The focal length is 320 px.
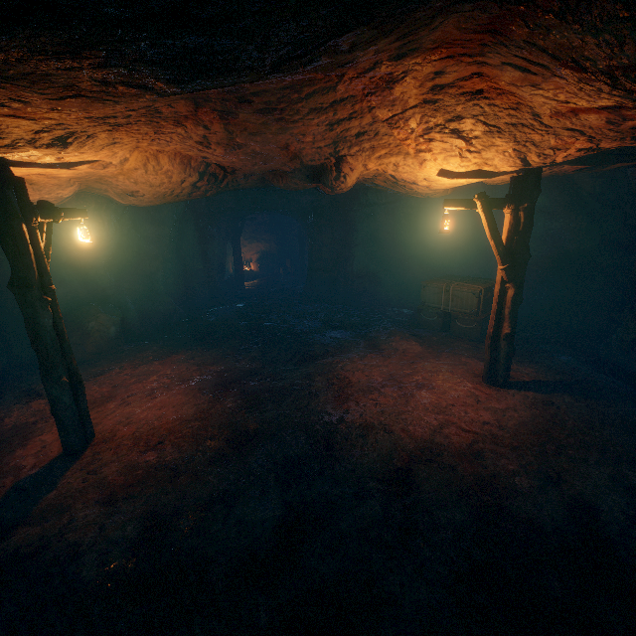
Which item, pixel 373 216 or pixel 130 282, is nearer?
pixel 130 282

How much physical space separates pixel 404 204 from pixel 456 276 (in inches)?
153

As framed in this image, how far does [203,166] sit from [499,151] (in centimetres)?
625

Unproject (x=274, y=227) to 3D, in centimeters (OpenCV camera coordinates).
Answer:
(-324, -681, 2383)

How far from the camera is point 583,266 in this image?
34.9 feet

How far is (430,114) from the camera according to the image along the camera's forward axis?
182 inches

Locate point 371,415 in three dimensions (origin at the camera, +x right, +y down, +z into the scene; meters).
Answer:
(1.08, 1.98, 6.44)

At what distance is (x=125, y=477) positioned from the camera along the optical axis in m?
5.11

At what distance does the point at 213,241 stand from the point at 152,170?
30.1 feet

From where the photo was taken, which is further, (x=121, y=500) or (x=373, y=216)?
(x=373, y=216)

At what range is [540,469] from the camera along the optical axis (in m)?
5.04

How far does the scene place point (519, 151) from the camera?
504cm

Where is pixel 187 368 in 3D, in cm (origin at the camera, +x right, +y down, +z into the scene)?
(-365, 140, 889)

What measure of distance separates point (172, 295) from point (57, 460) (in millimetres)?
10298

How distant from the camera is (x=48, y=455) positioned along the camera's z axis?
224 inches

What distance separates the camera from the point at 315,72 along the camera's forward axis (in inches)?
120

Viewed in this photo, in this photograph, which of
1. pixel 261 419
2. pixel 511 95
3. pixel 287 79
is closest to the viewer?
pixel 287 79

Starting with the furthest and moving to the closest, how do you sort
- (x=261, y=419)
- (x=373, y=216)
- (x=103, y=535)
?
(x=373, y=216) > (x=261, y=419) > (x=103, y=535)

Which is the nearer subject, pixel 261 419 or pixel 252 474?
pixel 252 474

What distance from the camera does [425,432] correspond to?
5969 mm

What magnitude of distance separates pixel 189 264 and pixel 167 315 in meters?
3.08

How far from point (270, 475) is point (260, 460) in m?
0.40

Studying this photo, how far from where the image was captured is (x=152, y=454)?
5621 millimetres
